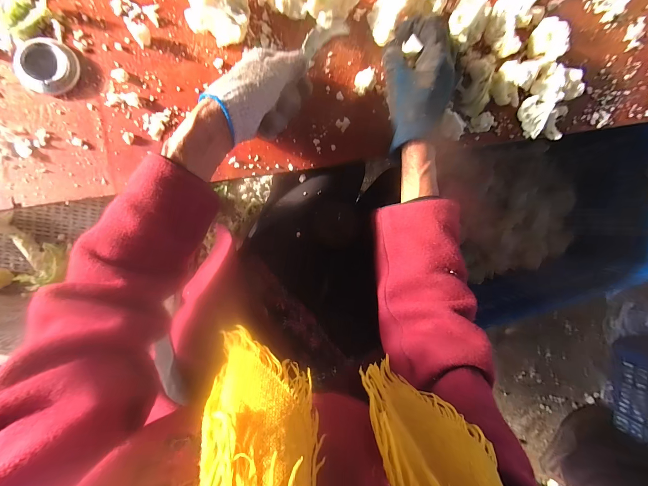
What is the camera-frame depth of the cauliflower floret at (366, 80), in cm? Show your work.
Opposite edges: (364, 68), (364, 93)
Actual span across the line of sight ≈ 3.2 cm
Apparent span = 93 - 68 = 25 px
Focal length ≈ 280 px
Distance = focal length × actual span / apparent span = 280 × 3.2 / 25 = 35.8 cm
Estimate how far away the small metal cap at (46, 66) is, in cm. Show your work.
Opposite edges: (12, 66), (80, 66)
Actual span across the line of sight ≈ 7.9 cm
Apparent span = 80 - 12 = 68 px
Distance = focal length × actual span / apparent span = 280 × 7.9 / 68 = 32.5 cm
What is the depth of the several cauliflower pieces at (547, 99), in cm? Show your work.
Opposite edges: (568, 67), (531, 139)
Actual span across the line of sight ≈ 11.3 cm
Apparent span = √((568 - 531)² + (139 - 67)²) = 81 px
Distance = focal length × actual span / apparent span = 280 × 11.3 / 81 = 39.1 cm
